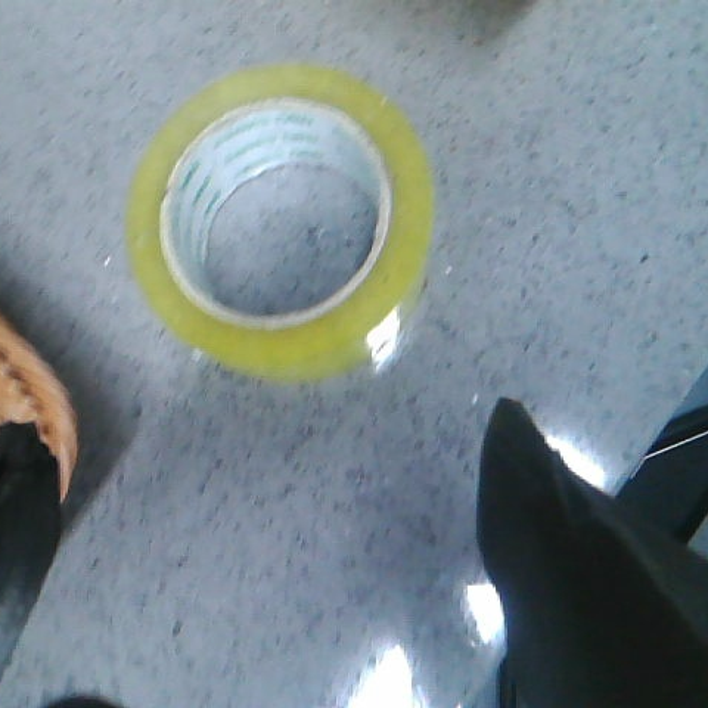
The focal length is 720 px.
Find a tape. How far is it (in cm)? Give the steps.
Position in the image: (263, 118)
Opposite edges: (279, 65), (279, 378)
Size in the image = 378 − 65 = 313 px
Actual size ≈ 11.5 cm
Distance from the camera = focal length × actual size ÷ size in the image = 720 × 11.5 ÷ 313 = 26.5 cm
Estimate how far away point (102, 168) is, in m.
0.325
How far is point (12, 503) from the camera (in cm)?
9.2
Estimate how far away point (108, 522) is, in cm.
29.1
